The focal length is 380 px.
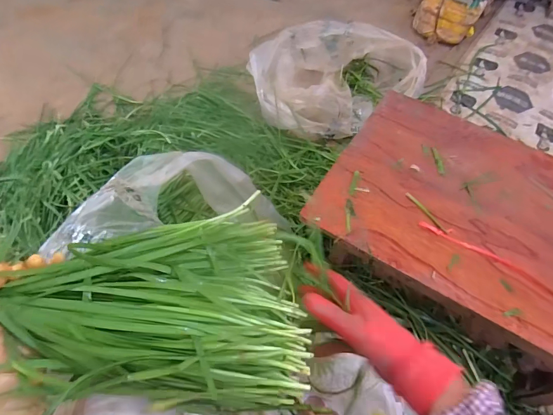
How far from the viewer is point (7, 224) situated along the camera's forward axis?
3.286 ft

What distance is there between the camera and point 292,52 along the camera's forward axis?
136.0cm

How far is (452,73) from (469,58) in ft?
0.399

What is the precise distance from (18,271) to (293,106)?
0.967 m

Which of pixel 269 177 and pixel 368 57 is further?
pixel 368 57

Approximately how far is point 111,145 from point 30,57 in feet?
2.184

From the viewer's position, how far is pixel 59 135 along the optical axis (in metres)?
1.174

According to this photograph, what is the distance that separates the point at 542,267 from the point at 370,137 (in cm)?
36.6

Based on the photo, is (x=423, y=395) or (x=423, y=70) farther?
(x=423, y=70)

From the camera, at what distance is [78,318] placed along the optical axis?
33.1 cm

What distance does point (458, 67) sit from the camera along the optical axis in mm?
1452

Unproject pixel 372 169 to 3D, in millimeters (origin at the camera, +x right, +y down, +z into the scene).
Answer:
(180, -71, 704)

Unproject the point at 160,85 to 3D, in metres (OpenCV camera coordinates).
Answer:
(-0.435, -0.457, 1.417)

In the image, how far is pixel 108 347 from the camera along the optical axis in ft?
1.061

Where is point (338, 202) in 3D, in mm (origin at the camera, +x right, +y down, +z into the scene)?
(108, -9, 660)

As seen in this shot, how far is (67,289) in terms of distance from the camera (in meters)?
0.355

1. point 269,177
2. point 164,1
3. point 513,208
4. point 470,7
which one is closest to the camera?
point 513,208

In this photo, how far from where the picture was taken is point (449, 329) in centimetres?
71.9

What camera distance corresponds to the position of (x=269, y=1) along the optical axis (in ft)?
6.089

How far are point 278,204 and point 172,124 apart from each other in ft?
1.314

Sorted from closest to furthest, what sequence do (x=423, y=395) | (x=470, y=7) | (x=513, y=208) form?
(x=423, y=395)
(x=513, y=208)
(x=470, y=7)

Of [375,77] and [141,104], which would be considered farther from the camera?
[375,77]

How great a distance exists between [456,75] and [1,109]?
1.673 metres
